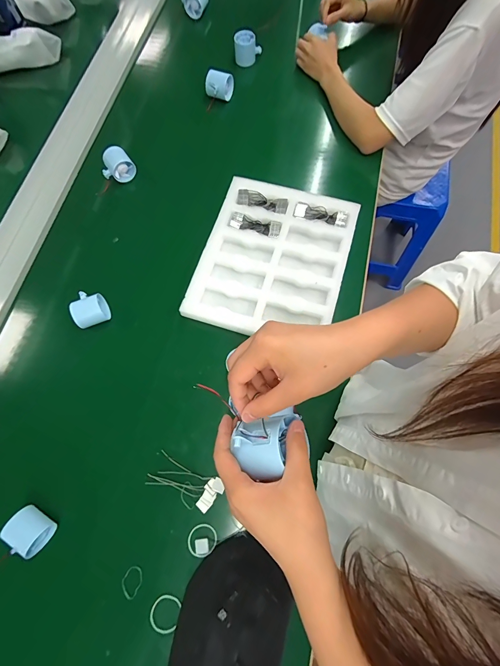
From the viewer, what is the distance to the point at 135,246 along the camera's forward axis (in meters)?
0.873

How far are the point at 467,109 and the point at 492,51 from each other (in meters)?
0.147

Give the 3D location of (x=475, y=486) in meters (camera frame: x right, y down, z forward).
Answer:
(0.152, 0.104, 0.215)

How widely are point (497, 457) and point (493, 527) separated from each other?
1.63 inches

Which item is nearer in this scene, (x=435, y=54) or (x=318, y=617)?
(x=318, y=617)

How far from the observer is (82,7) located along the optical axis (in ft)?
3.756

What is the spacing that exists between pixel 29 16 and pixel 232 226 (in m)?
0.956

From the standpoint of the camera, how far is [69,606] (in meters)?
1.016

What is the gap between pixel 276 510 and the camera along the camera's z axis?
0.236 metres

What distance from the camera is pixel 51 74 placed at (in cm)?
94.0

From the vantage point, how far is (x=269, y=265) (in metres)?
0.629

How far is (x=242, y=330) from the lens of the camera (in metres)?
0.593

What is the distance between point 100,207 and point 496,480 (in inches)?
35.54

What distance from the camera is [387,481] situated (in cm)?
28.8

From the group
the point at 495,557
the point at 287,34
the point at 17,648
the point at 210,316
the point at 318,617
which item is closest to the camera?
the point at 495,557

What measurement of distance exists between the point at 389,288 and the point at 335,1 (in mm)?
1008

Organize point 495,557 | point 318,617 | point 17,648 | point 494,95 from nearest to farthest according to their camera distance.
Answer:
point 495,557, point 318,617, point 494,95, point 17,648

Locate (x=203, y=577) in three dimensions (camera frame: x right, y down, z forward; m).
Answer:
(-0.069, 0.368, 0.479)

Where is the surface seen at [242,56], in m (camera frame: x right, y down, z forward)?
(-0.021, -0.751, 0.866)

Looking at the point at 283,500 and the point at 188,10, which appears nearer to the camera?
the point at 283,500

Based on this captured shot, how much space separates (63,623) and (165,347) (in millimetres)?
995

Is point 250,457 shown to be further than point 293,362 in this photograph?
Yes

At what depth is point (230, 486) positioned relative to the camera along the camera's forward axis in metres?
0.252
